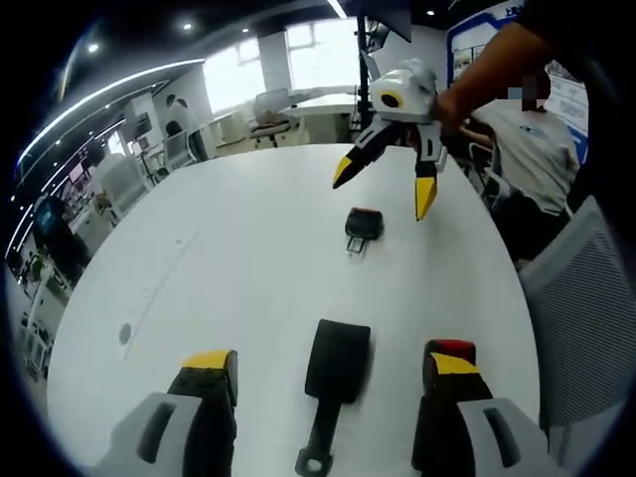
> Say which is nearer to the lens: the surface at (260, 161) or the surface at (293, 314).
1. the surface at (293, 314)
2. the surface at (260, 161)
1
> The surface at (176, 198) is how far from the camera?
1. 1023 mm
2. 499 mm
2
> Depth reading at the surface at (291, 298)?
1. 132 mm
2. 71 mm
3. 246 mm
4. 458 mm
3
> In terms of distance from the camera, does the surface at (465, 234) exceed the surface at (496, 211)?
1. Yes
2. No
2
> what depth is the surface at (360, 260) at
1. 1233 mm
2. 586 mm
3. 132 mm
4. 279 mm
4
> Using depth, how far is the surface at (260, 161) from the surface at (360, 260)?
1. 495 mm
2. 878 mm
1
